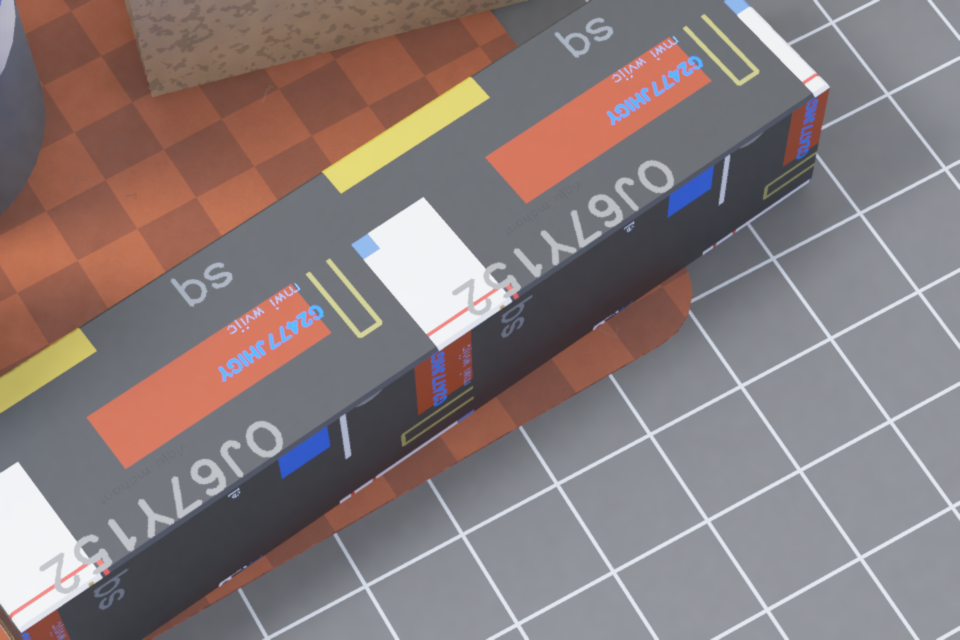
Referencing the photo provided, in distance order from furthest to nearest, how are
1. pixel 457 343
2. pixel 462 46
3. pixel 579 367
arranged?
pixel 462 46 → pixel 579 367 → pixel 457 343

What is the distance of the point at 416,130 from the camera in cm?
52.9

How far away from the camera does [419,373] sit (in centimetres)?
50.8

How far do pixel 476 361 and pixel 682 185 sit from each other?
2.22 inches

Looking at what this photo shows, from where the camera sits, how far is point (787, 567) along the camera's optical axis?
52.6 centimetres

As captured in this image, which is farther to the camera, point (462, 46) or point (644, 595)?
point (462, 46)

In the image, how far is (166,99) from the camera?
581mm

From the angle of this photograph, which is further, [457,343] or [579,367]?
[579,367]

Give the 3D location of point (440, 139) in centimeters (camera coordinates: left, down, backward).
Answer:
(0.8, -3.8, -52.8)

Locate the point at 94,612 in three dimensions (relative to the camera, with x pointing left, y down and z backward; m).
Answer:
(0.076, 0.058, -0.493)

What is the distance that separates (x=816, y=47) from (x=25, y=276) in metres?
0.190

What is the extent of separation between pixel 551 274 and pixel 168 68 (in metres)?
0.115

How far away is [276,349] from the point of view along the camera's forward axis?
1.658ft

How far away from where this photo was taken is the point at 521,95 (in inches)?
20.97

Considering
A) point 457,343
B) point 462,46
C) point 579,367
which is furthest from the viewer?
point 462,46

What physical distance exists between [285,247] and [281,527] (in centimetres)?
5.8

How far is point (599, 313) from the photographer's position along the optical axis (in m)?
0.546

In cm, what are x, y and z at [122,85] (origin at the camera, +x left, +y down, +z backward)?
(8.3, -5.5, -58.3)

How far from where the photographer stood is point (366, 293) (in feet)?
1.676

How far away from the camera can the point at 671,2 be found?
1.783 feet

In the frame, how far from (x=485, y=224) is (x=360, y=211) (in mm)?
26

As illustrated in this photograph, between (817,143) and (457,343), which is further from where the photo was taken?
(817,143)

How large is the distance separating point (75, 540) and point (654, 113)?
0.151 metres
